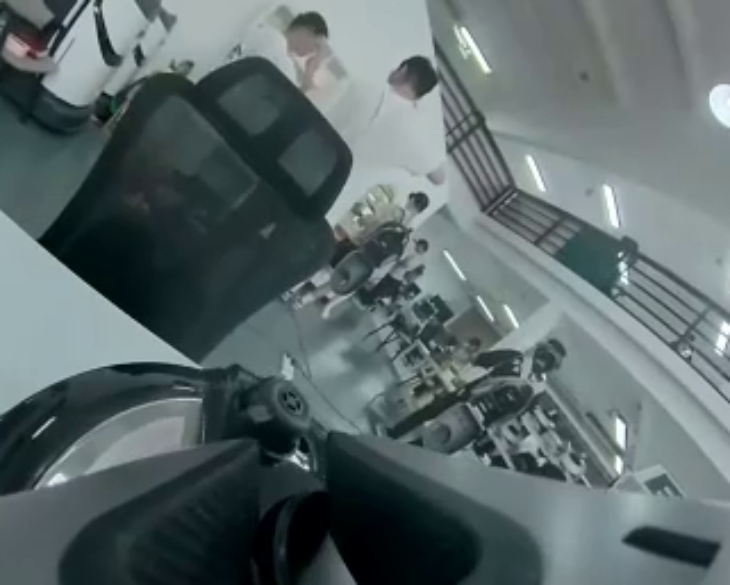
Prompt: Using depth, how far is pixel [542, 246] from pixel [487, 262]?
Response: around 103 centimetres

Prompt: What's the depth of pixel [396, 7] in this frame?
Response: around 321 centimetres

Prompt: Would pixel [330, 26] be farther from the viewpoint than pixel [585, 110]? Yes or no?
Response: no

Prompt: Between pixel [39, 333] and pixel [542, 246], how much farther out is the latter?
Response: around 563 centimetres

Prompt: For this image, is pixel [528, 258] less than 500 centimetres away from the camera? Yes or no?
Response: no

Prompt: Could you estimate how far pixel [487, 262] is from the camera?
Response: around 599 centimetres

